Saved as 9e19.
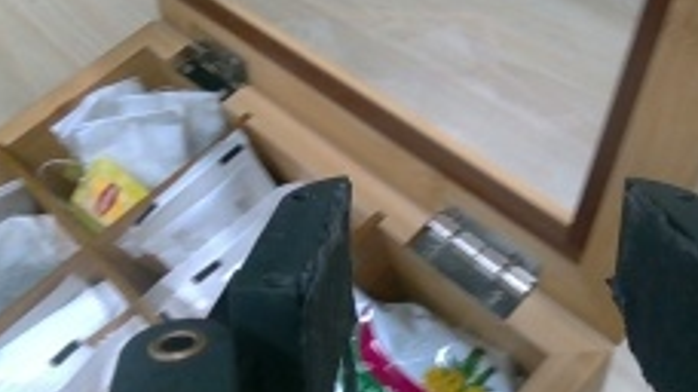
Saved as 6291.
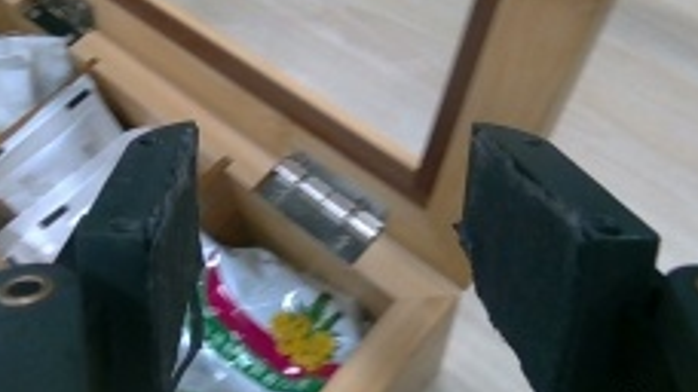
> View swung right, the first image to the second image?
yes
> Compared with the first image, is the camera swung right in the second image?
yes
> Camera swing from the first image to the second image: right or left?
right
